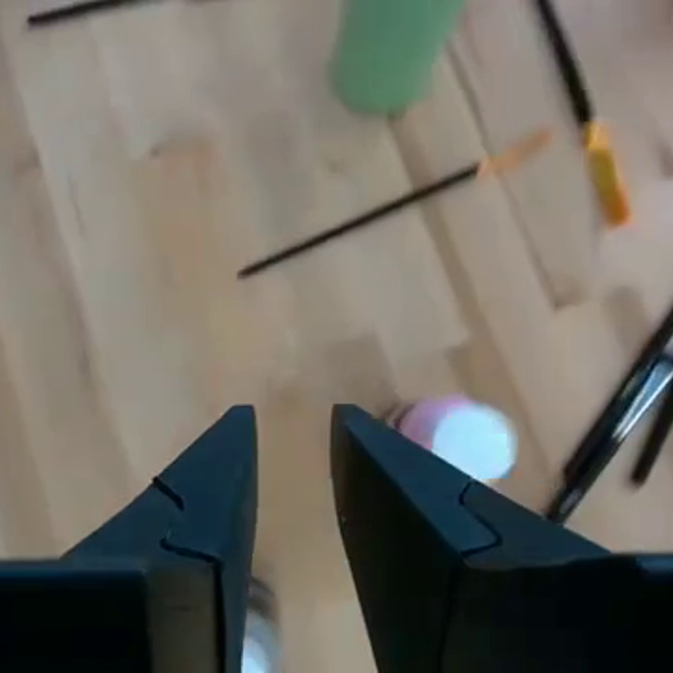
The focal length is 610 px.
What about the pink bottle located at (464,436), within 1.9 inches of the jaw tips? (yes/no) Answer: no
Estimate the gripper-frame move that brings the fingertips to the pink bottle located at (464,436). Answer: right: 2.3 inches, down: 1.7 inches and forward: 2.9 inches
